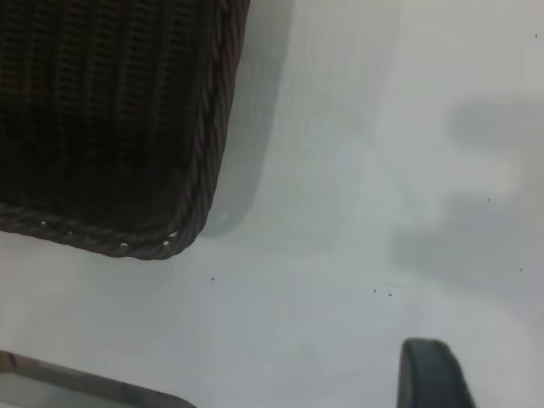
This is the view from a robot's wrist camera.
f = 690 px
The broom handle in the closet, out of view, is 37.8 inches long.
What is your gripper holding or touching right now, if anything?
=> Your gripper doesn't appear to be holding or touching anything.
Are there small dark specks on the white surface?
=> Yes, a few small dark specks are scattered on the white surface.
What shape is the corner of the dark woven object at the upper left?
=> Rounded corner
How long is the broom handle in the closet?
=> The broom handle in the closet is 37.8 inches long.
Find the depth of the basket at x=63, y=86. A rough figure will do.
=> about 462 mm
